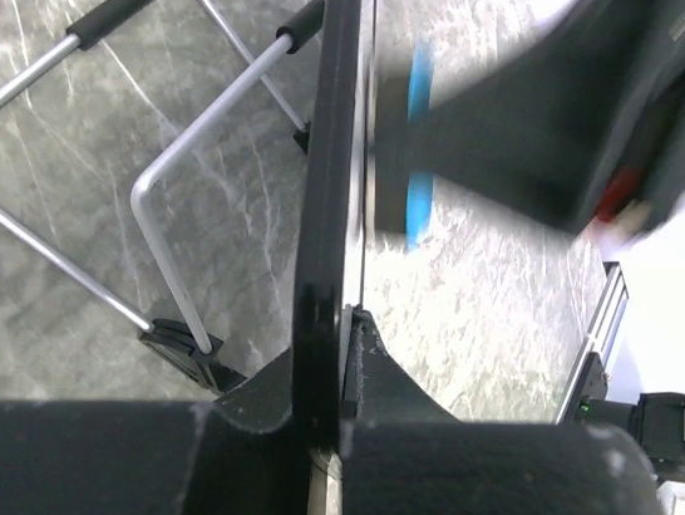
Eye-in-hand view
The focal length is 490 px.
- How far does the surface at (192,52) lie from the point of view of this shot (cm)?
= 26.2
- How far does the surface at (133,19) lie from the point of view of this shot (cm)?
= 24.1
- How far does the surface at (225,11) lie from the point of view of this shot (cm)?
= 27.8
